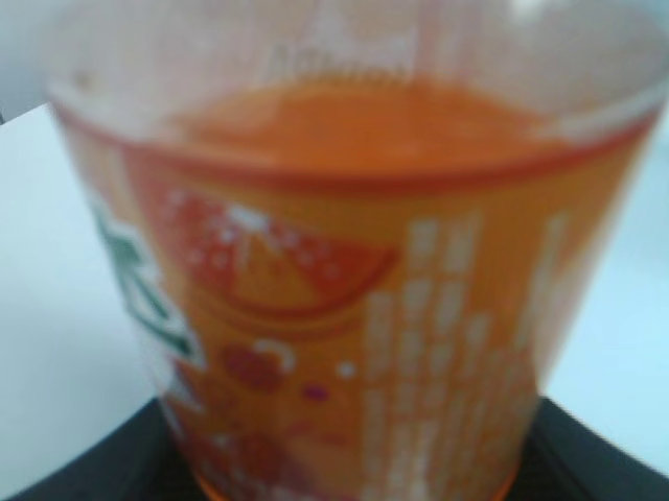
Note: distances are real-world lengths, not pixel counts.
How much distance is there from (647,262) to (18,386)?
0.273 metres

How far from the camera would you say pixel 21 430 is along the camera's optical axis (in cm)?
18.5

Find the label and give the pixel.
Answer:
(345, 314)

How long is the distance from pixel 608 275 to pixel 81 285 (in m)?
0.242

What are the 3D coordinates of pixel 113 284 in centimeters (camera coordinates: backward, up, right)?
(-24.2, -2.4, -10.3)

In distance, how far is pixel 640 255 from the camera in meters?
0.244

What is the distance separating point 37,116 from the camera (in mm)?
378

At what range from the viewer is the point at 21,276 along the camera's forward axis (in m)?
0.247

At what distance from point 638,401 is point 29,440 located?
0.216 m

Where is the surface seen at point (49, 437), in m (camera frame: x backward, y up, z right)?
(-0.182, -0.072, -0.100)

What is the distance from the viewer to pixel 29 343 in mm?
215

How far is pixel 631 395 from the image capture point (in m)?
0.188

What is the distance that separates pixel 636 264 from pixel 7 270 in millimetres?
296

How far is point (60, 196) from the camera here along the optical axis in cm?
29.7

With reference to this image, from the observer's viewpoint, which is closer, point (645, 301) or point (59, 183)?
point (645, 301)

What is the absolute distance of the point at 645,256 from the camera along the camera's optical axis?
0.798 feet

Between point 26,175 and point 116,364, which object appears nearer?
point 116,364

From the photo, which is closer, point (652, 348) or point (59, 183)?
point (652, 348)
